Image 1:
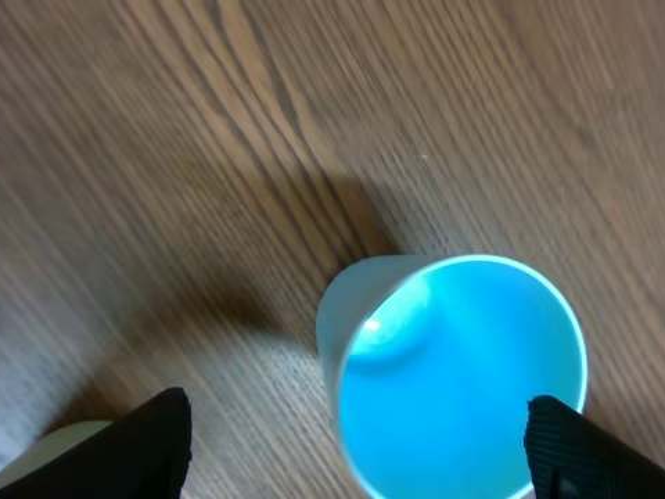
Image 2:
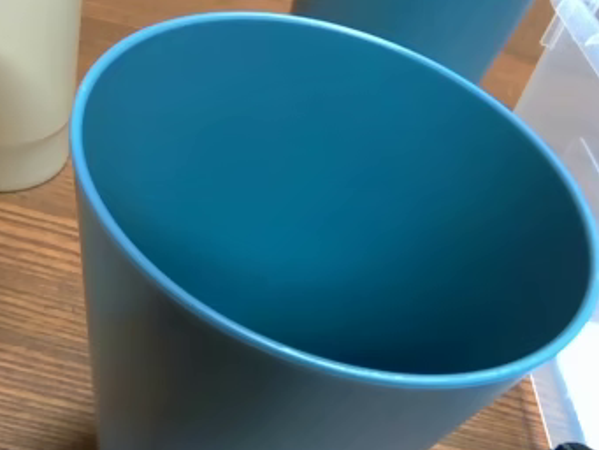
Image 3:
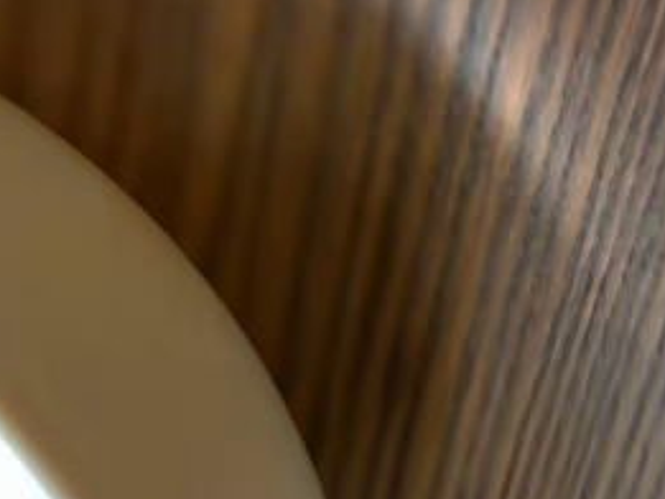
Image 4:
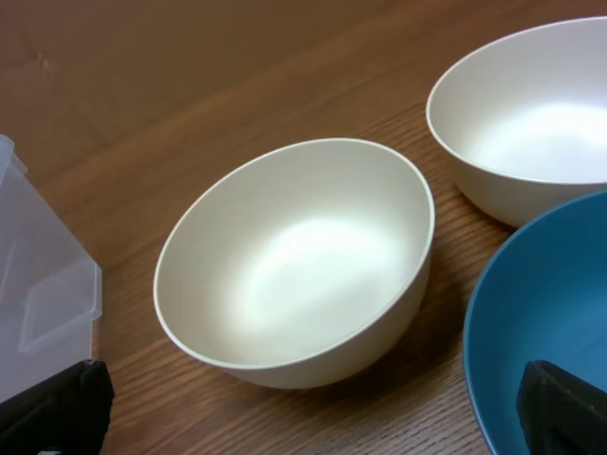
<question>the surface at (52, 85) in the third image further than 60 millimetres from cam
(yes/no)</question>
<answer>Yes</answer>
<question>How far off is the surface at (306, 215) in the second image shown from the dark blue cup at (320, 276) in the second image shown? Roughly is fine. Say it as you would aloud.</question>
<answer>Twenty millimetres</answer>
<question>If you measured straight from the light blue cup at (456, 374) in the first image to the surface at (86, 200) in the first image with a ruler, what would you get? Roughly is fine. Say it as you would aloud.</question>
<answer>One hundred fifty-eight millimetres</answer>
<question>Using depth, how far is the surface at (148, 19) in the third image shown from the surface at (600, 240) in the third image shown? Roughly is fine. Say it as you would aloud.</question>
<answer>Sixty-one millimetres</answer>
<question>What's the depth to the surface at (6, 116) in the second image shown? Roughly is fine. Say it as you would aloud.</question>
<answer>Two hundred fifty-four millimetres</answer>
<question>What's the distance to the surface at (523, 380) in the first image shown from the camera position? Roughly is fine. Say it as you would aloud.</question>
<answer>One hundred forty-four millimetres</answer>
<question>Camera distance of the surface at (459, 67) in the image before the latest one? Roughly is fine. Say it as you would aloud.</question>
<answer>Ninety-eight millimetres</answer>
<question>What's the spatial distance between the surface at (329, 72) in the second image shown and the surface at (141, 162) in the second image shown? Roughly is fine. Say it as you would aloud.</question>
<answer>Forty-seven millimetres</answer>
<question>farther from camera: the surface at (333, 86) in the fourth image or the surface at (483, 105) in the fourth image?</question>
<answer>The surface at (333, 86) in the fourth image</answer>
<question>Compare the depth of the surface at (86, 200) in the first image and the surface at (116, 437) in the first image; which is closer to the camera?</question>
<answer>The surface at (116, 437) in the first image</answer>
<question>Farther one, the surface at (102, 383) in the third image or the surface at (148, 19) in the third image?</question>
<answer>The surface at (148, 19) in the third image</answer>
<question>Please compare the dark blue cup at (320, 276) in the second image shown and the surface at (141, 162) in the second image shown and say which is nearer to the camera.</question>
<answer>The surface at (141, 162) in the second image shown</answer>
